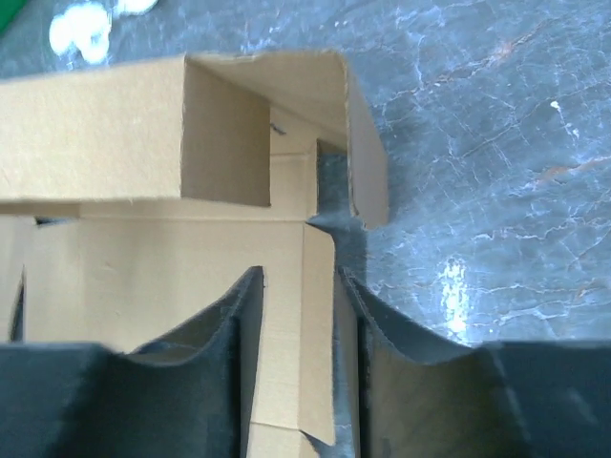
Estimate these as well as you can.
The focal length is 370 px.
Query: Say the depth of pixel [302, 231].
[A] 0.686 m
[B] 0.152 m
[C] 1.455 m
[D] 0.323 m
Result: [D]
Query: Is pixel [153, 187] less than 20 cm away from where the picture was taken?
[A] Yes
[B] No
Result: [A]
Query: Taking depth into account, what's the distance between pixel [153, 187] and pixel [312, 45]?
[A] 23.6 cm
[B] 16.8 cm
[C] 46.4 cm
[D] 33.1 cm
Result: [A]
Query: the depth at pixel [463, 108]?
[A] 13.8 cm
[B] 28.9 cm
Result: [B]
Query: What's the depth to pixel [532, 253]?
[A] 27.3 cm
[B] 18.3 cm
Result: [A]
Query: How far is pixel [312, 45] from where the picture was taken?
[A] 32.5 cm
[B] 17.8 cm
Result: [A]
